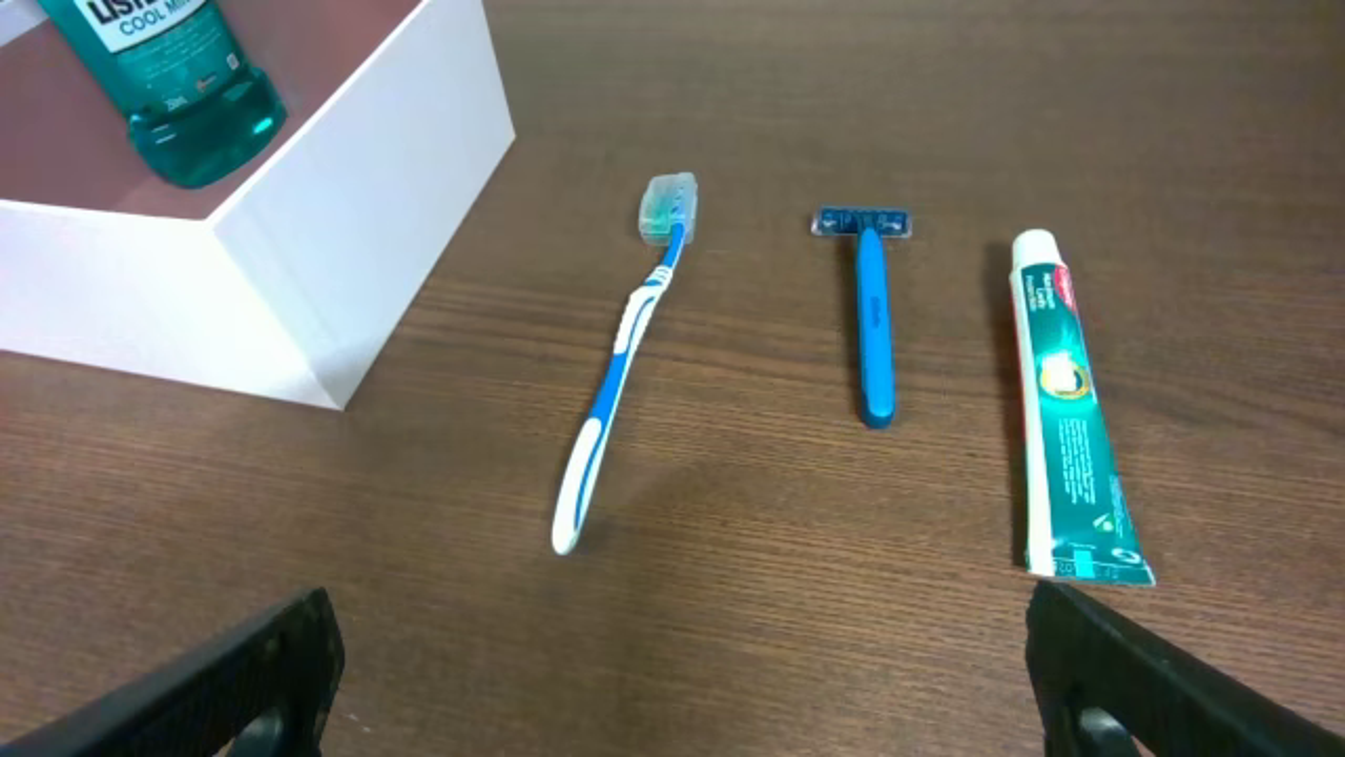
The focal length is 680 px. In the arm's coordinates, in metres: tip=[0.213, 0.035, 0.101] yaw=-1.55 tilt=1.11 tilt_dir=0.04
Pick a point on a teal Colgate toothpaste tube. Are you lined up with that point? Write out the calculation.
Teal Colgate toothpaste tube: at (1081, 528)
Where the gripper would land, going straight down: below the picture
Gap right in the picture ≈ 0.123 m
Gap up in the picture ≈ 0.062 m
Picture right, in the arm's axes = (cos(yaw), sin(yaw)) = (cos(-1.55), sin(-1.55)) = (0.021, -1.000)
Picture up, in the arm's axes = (-sin(yaw), cos(yaw)) = (1.000, 0.021)
Move = gap right × picture right + gap up × picture up = 0.123 × (0.021, -1.000) + 0.062 × (1.000, 0.021) = (0.065, -0.122) m
New position = tip + move = (0.213, 0.035) + (0.065, -0.122) = (0.278, -0.087) m
Distance to move = √(0.065² + (-0.122)²) = 0.138 m
Lined up (within 0.02 m)? 0.138 ≥ 0.02, so no
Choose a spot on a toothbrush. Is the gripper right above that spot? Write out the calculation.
Toothbrush: at (669, 196)
Where the gripper would land, going straight down: below the picture
Gap right in the picture ≈ -0.004 m
Gap up in the picture ≈ 0.237 m
Picture right, in the arm's axes = (cos(yaw), sin(yaw)) = (cos(-1.55), sin(-1.55)) = (0.021, -1.000)
Picture up, in the arm's axes = (-sin(yaw), cos(yaw)) = (1.000, 0.021)
Move = gap right × picture right + gap up × picture up = -0.004 × (0.021, -1.000) + 0.237 × (1.000, 0.021) = (0.237, 0.009) m
New position = tip + move = (0.213, 0.035) + (0.237, 0.009) = (0.450, 0.044) m
Distance to move = √(0.237² + 0.009²) = 0.237 m
Lined up (within 0.02 m)? 0.237 ≥ 0.02, so no
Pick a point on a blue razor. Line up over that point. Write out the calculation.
Blue razor: at (871, 223)
Where the gripper would land, going straight down: below the picture
Gap right in the picture ≈ 0.087 m
Gap up in the picture ≈ 0.214 m
Picture right, in the arm's axes = (cos(yaw), sin(yaw)) = (cos(-1.55), sin(-1.55)) = (0.021, -1.000)
Picture up, in the arm's axes = (-sin(yaw), cos(yaw)) = (1.000, 0.021)
Move = gap right × picture right + gap up × picture up = 0.087 × (0.021, -1.000) + 0.214 × (1.000, 0.021) = (0.216, -0.083) m
New position = tip + move = (0.213, 0.035) + (0.216, -0.083) = (0.429, -0.048) m
Distance to move = √(0.216² + (-0.083)²) = 0.231 m
Lined up before the move (within 0.02 m)? 0.231 ≥ 0.02, so no
